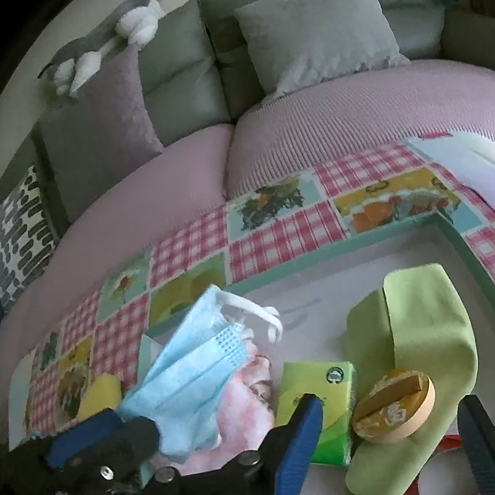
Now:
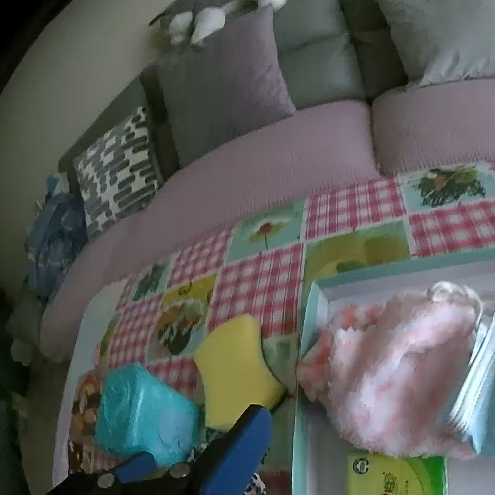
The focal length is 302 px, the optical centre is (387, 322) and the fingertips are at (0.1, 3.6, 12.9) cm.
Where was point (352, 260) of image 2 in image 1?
[182, 302]
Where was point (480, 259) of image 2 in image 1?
[282, 276]
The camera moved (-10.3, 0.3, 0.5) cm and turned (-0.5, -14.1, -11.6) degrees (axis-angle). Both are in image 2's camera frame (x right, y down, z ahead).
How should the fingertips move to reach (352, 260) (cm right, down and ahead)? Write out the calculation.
In image 1: (182, 302)
Lens distortion: too large to triangulate
Estimated depth ≈ 30.5 cm
Right of the camera = (x - centre x) × depth / focal length = (352 - 387) × 30.5 / 302 = -3.5 cm
Down from the camera = (y - centre y) × depth / focal length = (260 - 322) × 30.5 / 302 = -6.3 cm
From the fingertips = (right, down, depth) - fingertips = (-3.5, -6.3, 30.5) - (0.1, 3.6, 12.9) = (-3.6, -9.9, 17.6) cm
If I closed now, would that point be between the fingertips? no
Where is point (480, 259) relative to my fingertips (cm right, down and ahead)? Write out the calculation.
In image 1: (282, 276)
Lens distortion: too large to triangulate
Estimated depth ≈ 24.0 cm
Right of the camera ≈ 7.8 cm
Down from the camera ≈ -5.2 cm
From the fingertips = (right, down, depth) - fingertips = (7.8, -5.2, 24.0) - (0.1, 3.6, 12.9) = (7.7, -8.8, 11.1) cm
If I closed now, would that point be between the fingertips? no
